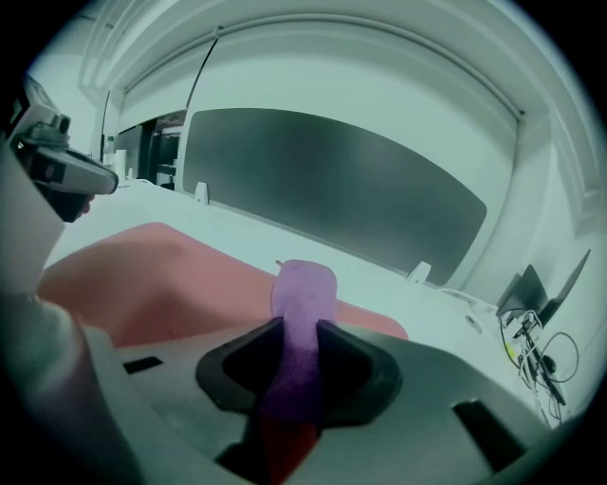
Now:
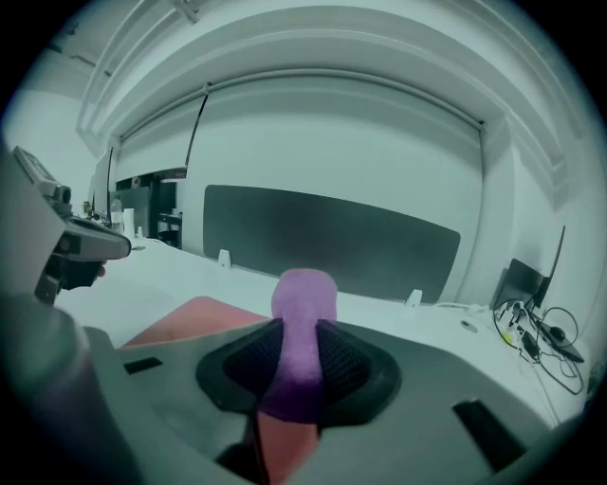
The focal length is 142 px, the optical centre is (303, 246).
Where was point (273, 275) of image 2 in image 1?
[256, 216]
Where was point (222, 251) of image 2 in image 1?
[199, 184]
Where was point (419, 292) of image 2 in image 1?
[427, 266]
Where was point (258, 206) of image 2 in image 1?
[244, 129]
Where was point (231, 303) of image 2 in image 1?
[188, 234]
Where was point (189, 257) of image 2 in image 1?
[169, 193]
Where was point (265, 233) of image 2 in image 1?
[247, 161]
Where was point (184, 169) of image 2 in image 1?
[184, 111]
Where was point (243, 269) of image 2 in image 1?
[221, 206]
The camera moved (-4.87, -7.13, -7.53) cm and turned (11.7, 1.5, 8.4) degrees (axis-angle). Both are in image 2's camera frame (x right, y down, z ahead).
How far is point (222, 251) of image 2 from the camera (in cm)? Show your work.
In image 1: (199, 184)
Lens distortion: too large to triangulate
Estimated depth ≈ 40.8 cm
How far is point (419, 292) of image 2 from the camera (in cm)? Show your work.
In image 1: (427, 266)
Lens distortion: too large to triangulate
Estimated depth ≈ 34.4 cm
